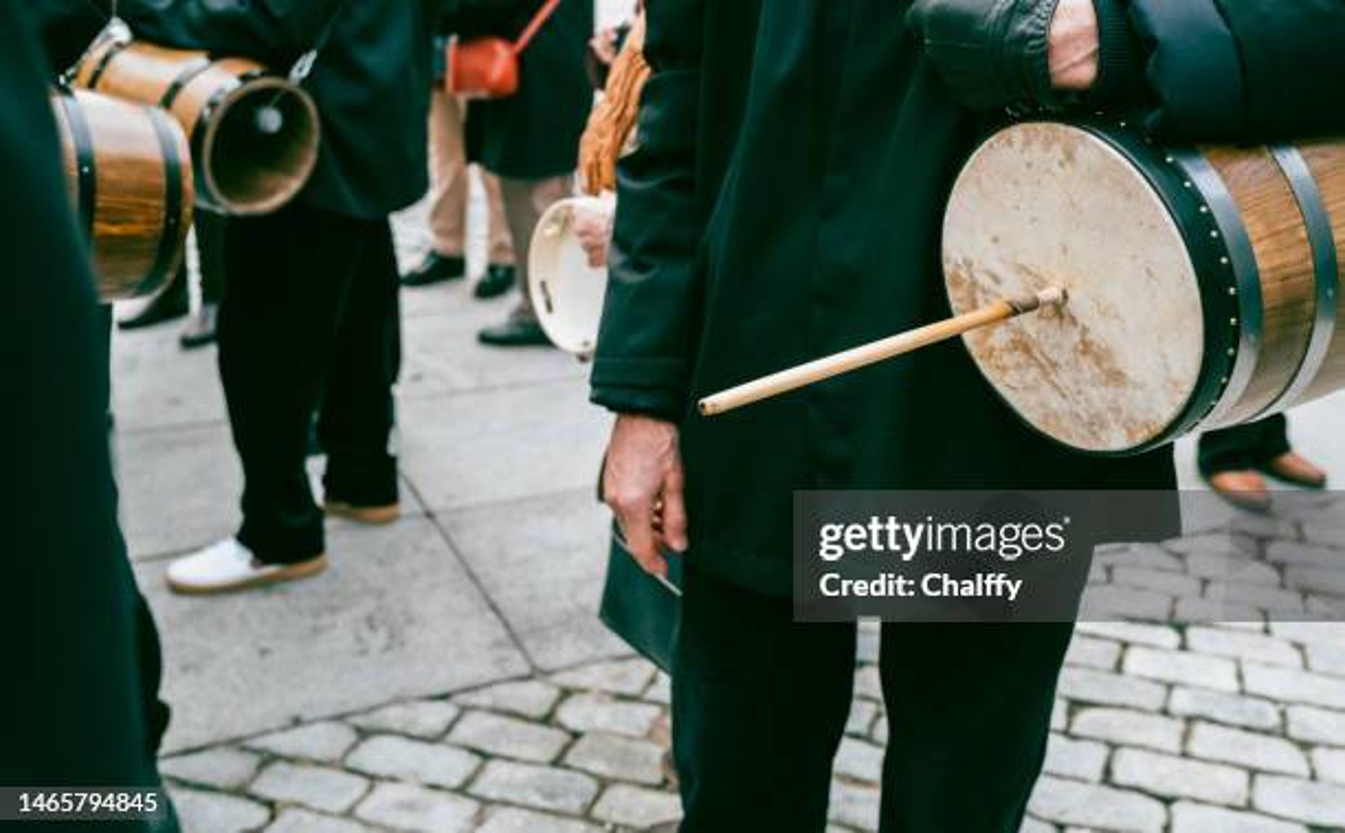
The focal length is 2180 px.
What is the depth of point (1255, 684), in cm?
368.6
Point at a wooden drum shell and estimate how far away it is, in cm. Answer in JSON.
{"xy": [218, 119], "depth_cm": 349.2}
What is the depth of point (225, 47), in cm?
355.9
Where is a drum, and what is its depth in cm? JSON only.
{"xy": [1150, 278], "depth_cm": 224.3}
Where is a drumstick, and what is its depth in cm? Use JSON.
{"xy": [880, 352], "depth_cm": 226.2}
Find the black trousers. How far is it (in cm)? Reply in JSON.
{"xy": [308, 363], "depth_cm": 380.6}
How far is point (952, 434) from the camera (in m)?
2.41
